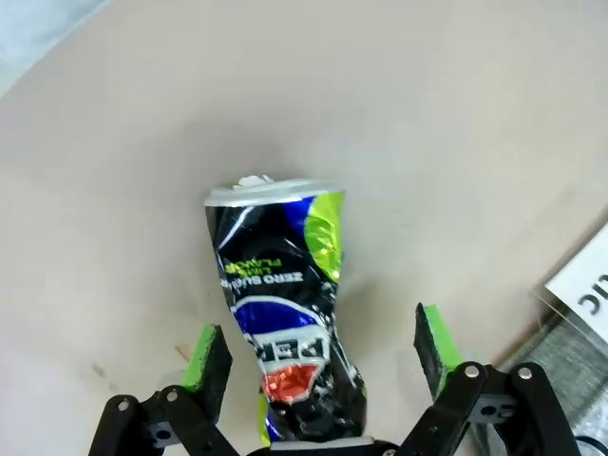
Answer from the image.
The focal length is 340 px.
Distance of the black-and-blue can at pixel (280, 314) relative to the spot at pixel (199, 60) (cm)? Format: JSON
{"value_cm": 12.8}

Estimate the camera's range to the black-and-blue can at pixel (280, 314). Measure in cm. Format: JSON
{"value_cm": 12.9}

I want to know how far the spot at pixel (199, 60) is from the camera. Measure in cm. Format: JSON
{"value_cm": 15.2}

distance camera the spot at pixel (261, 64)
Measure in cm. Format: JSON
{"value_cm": 15.7}

